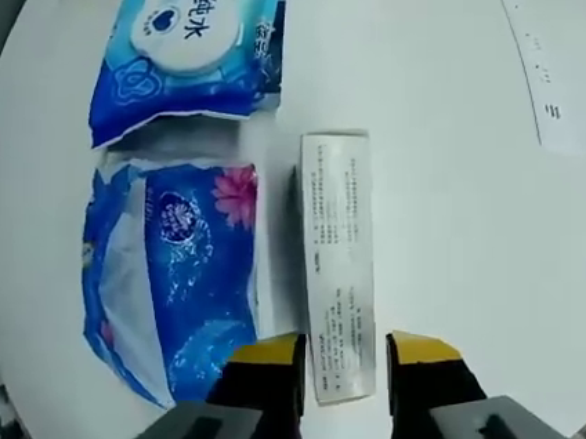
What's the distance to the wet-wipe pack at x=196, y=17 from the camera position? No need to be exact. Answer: Maybe 14 cm.
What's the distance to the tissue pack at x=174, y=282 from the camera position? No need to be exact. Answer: Maybe 11 cm.
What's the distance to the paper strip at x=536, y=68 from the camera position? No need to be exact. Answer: Maybe 19 cm.
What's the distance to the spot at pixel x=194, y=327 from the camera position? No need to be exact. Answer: Maybe 12 cm.
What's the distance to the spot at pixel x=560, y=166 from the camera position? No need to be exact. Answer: Maybe 19 cm.
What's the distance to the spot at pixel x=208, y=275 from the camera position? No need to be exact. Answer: Maybe 12 cm.
